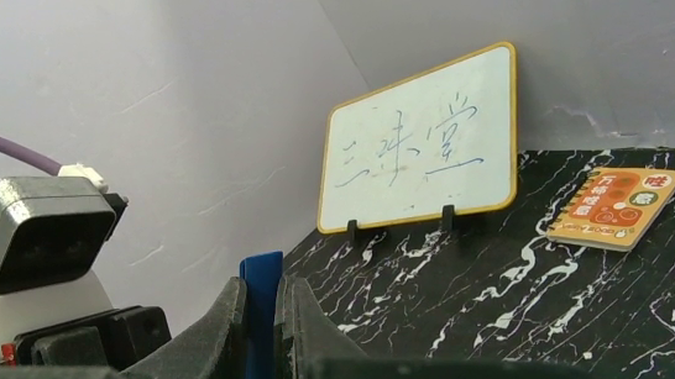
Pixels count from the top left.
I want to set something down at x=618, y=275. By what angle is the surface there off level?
Approx. 0 degrees
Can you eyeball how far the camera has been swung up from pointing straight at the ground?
Approx. 69 degrees
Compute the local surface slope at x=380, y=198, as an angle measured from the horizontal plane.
Approx. 31 degrees
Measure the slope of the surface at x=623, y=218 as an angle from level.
Approx. 3 degrees
